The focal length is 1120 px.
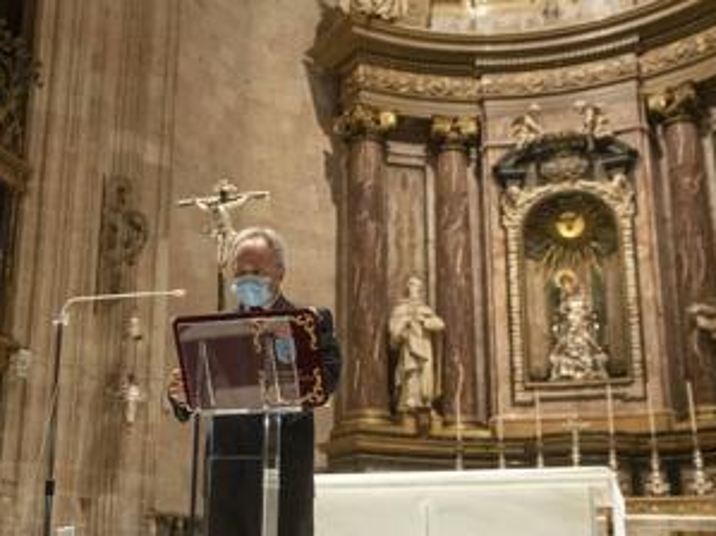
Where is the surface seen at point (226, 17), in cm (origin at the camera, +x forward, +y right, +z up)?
(1496, -177, 337)

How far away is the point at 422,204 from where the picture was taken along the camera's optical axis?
49.0ft

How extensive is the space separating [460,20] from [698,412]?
632 centimetres

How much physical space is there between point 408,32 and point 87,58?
461cm

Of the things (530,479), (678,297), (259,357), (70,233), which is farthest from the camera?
(678,297)

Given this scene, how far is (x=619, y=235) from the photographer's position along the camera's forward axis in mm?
14324

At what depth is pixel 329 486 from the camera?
22.0 feet

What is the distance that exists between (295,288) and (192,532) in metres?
11.3

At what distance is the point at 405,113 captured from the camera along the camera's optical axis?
15.1 meters

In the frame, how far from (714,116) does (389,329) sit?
477 cm

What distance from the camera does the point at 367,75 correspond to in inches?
587

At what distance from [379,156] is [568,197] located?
8.14ft

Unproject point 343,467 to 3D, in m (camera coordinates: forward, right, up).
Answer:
(13.29, -0.18, -2.37)

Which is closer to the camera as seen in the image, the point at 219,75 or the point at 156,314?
the point at 156,314

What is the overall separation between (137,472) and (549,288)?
5.94 meters

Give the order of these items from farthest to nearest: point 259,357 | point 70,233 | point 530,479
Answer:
point 70,233
point 530,479
point 259,357

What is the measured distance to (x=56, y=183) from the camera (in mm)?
11702

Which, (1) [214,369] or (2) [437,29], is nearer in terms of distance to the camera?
(1) [214,369]

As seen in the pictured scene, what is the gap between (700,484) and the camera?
1204 cm

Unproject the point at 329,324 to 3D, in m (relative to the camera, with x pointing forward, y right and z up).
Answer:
(3.55, -0.09, -0.18)

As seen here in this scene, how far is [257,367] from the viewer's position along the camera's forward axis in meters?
3.48

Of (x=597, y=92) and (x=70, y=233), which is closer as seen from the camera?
(x=70, y=233)

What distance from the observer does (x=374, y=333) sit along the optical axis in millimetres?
13833
